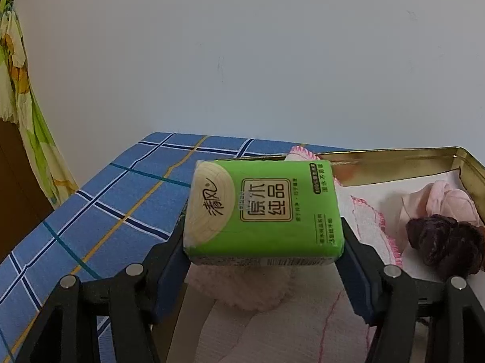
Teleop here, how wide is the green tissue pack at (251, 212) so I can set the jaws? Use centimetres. Approx. 6.2 cm.
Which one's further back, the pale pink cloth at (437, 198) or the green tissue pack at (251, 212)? The pale pink cloth.
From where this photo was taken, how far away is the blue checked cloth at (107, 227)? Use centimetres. Approx. 22.9 cm.
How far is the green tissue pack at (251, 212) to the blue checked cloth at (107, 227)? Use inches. Approx. 8.8 in.
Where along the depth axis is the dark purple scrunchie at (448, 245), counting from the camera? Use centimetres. Approx. 10.2 cm.
